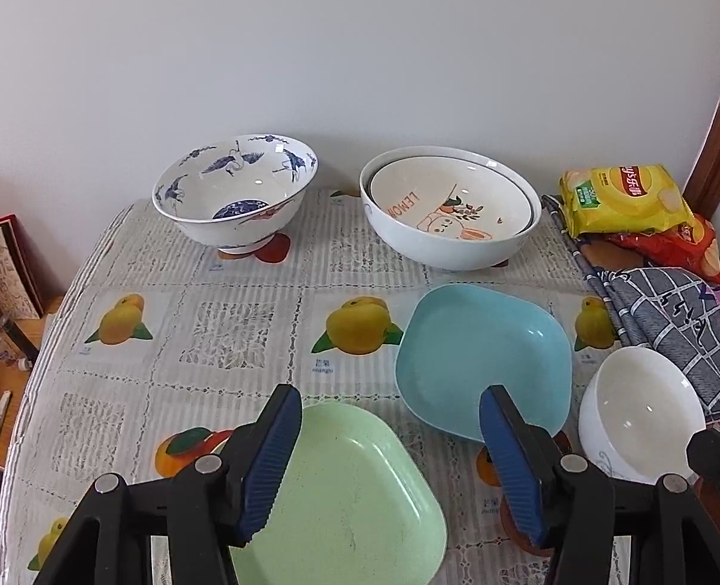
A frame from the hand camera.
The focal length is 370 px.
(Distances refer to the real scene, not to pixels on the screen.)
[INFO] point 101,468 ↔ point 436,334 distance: 31.3 centimetres.
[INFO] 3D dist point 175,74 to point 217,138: 11.0 centimetres.
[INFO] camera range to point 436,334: 31.1 centimetres.
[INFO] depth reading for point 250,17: 32.7 centimetres.
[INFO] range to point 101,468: 22.1 centimetres.
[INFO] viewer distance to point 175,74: 36.4 centimetres.
